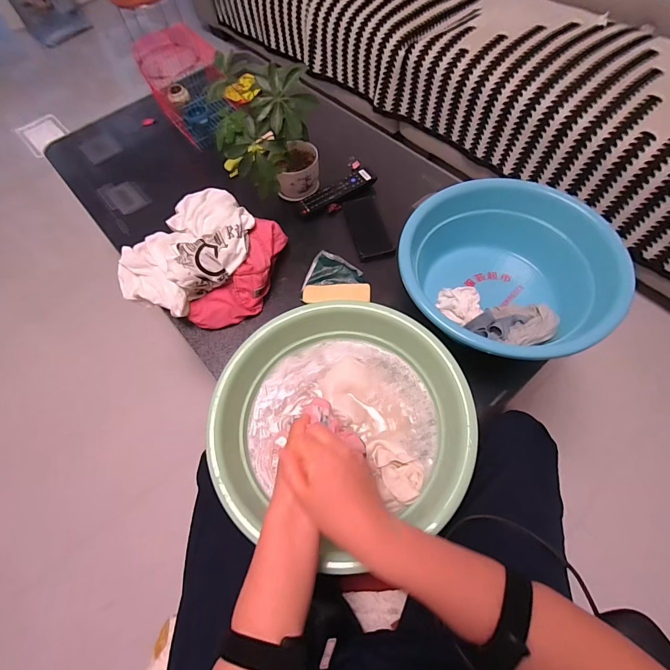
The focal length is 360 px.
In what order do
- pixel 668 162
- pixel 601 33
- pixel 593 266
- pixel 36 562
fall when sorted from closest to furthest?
pixel 593 266 < pixel 668 162 < pixel 601 33 < pixel 36 562

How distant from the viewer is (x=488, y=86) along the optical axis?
1.103m

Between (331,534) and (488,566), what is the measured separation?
138 millimetres

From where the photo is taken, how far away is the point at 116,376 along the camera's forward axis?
171.9 centimetres

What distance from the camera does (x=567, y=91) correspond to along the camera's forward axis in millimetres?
997

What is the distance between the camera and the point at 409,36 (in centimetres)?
123.1

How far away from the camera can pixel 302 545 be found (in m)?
0.336

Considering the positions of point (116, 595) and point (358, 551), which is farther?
point (116, 595)

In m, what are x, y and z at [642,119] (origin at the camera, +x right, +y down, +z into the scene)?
(0.787, -0.550, 0.911)

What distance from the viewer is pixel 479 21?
1.188 metres

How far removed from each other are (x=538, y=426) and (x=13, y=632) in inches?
86.11

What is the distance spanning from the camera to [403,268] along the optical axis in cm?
58.2

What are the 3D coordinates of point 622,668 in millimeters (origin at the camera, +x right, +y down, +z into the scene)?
(198, 230, 246)

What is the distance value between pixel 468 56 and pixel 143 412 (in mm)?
2135

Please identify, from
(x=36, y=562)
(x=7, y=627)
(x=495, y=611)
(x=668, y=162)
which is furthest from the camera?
(x=36, y=562)

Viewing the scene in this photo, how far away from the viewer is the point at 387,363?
57.1 centimetres

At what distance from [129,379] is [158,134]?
1200 mm

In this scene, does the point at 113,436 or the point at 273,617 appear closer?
the point at 273,617

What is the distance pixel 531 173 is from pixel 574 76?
256mm

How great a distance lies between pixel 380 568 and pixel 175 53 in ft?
7.424

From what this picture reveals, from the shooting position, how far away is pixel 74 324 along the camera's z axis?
4.463ft

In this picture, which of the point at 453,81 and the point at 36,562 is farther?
the point at 36,562

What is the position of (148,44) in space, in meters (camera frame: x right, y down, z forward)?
(-0.886, -1.382, 1.696)
